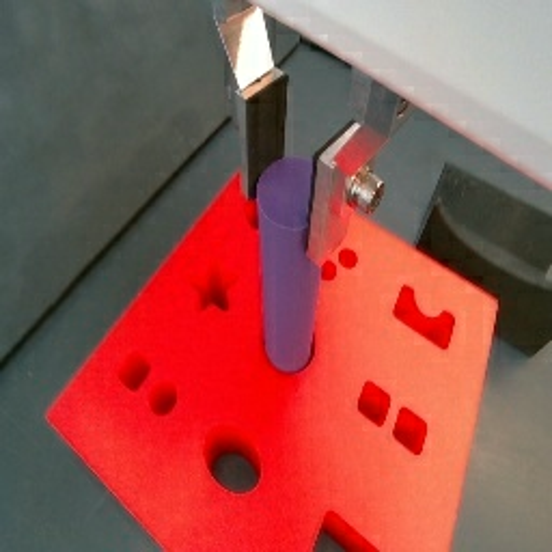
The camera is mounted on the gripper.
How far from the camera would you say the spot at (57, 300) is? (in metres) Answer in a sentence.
Looking through the camera, the spot at (57, 300) is about 0.291 m away.

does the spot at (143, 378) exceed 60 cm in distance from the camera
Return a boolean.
false

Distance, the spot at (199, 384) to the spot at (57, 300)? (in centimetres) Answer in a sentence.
The spot at (199, 384) and the spot at (57, 300) sit about 16.2 cm from each other.

